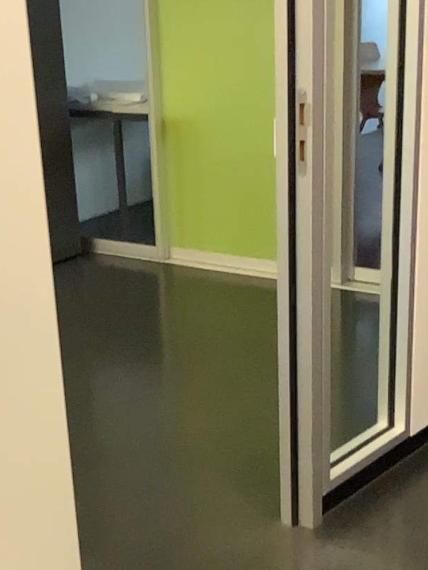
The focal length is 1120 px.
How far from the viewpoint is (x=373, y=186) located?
3175 mm

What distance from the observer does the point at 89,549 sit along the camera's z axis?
2.87 metres

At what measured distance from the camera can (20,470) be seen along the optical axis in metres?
1.87

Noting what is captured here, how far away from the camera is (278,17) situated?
2.60 m

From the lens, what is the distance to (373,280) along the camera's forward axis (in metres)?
3.21

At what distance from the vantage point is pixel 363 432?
3.28m

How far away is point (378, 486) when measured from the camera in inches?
126

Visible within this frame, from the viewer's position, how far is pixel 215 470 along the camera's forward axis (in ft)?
10.9
